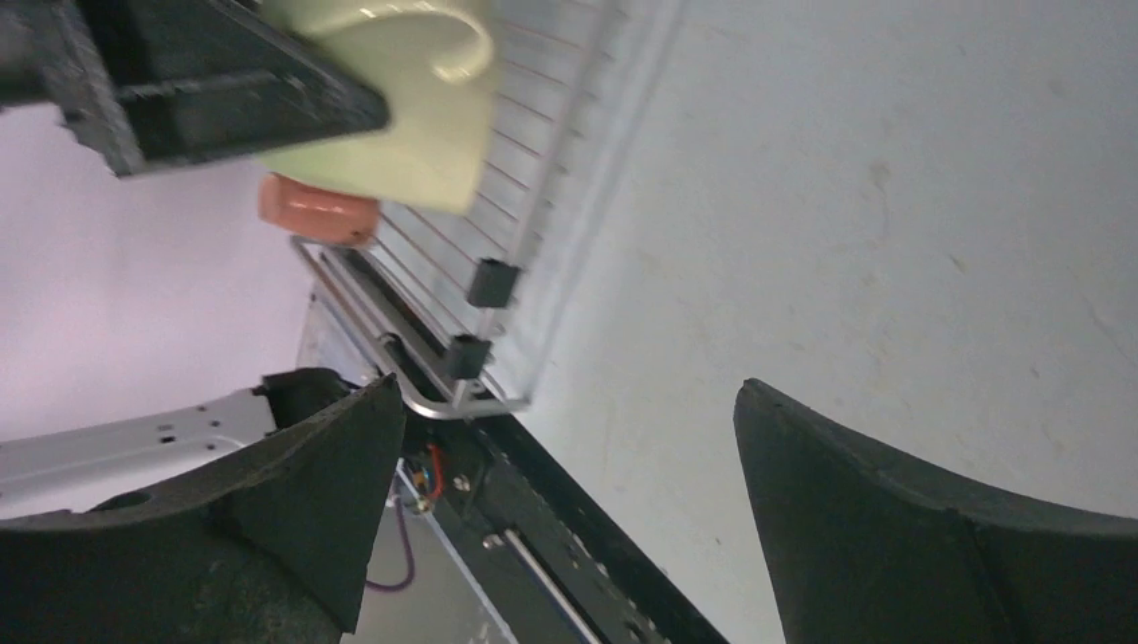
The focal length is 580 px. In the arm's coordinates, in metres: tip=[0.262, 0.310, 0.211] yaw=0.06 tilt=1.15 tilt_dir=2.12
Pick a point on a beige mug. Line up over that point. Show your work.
Beige mug: pixel (412, 46)
Where the gripper would land: (854, 368)
Gap right in the picture ~ -0.072 m
Gap up in the picture ~ 0.117 m
Picture right, in the arm's axes = (cos(yaw), sin(yaw)) = (cos(0.06), sin(0.06)) = (0.998, 0.060)
Picture up, in the arm's axes = (-sin(yaw), cos(yaw)) = (-0.060, 0.998)
Move = gap right * picture right + gap up * picture up = -0.072 * (0.998, 0.060) + 0.117 * (-0.060, 0.998) = (-0.079, 0.112) m
Target = tip + move = (0.262, 0.310) + (-0.079, 0.112) = (0.183, 0.422) m
Distance to move = sqrt((-0.079)**2 + 0.112**2) = 0.137 m
Lined up before the move (within 0.02 m)? 0.137 >= 0.02, so no
